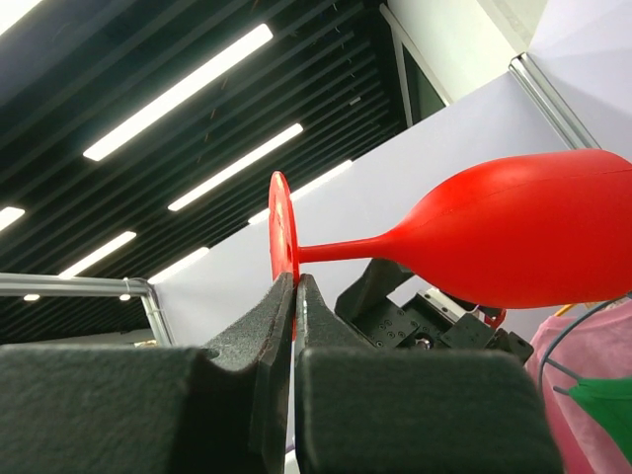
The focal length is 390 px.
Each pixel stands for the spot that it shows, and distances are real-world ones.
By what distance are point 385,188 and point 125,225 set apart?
2576 millimetres

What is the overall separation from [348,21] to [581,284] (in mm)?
2276

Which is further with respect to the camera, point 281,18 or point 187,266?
point 281,18

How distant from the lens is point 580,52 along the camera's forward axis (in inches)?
25.50

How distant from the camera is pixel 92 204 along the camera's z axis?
2463 mm

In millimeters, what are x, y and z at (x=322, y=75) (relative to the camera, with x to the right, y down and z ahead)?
(58, -997, 2402)

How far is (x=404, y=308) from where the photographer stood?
359 mm

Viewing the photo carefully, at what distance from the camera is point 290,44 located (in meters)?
2.035

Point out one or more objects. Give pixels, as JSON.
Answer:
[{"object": "red wine glass", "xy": [514, 232]}]

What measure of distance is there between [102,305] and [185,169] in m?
2.120

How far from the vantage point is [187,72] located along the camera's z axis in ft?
6.176

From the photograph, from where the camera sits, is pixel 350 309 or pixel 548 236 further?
pixel 350 309

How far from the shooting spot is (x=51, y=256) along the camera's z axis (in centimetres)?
278.9

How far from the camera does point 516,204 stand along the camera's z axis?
6.36 inches

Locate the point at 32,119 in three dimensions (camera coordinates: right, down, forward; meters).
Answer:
(-1.247, -0.508, 1.686)

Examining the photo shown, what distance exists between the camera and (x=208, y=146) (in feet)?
8.167

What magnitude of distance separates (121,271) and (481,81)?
329.2 cm

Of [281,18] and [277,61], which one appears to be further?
[277,61]
